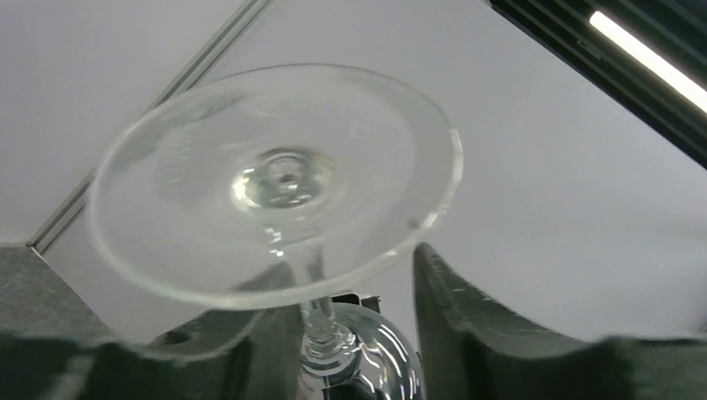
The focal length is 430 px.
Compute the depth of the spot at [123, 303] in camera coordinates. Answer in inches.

33.2 in.

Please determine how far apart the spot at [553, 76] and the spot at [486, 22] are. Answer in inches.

6.3 in.

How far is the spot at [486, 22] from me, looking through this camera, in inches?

31.3 in.

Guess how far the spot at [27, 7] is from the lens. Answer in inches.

22.2 in.

